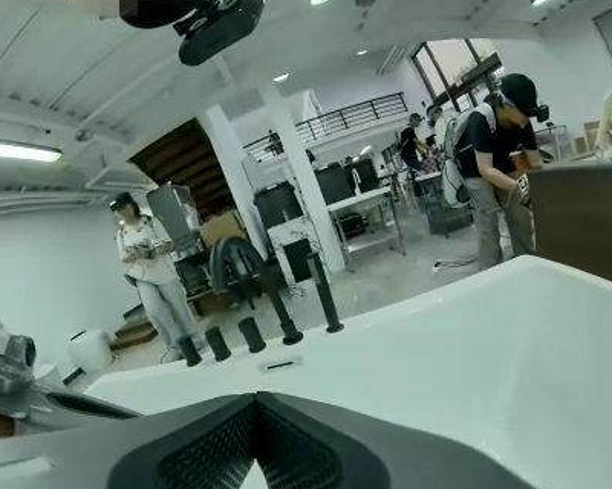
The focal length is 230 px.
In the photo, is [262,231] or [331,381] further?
[262,231]

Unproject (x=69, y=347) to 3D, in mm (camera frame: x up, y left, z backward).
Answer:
(-1255, 3054, -1835)

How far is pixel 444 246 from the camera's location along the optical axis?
8.257 feet

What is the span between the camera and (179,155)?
11.462 feet

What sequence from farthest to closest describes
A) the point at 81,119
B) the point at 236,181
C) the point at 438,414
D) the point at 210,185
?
the point at 210,185
the point at 236,181
the point at 81,119
the point at 438,414

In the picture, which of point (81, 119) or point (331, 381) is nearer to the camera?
point (331, 381)

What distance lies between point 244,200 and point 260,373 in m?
2.941

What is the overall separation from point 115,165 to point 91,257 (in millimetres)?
1650

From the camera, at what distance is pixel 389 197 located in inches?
102.80

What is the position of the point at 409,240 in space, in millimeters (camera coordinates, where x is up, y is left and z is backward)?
(75, -1400, -3117)

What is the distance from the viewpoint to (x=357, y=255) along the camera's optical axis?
3.246m

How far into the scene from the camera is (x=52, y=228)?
91.07 inches

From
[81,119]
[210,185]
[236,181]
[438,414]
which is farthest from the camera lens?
[210,185]

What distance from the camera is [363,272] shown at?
2577 mm

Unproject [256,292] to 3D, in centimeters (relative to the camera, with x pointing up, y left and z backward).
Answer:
(-63.1, 64.8, -293.6)

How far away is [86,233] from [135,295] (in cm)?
152.4

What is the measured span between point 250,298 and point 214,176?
105.23 inches

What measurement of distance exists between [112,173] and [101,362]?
318.0cm

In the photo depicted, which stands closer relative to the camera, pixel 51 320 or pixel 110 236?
pixel 51 320

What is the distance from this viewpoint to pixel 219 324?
2381 millimetres

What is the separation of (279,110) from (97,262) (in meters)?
3.797

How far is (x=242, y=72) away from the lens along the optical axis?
2.605m

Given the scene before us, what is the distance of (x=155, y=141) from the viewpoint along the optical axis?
119.26 inches
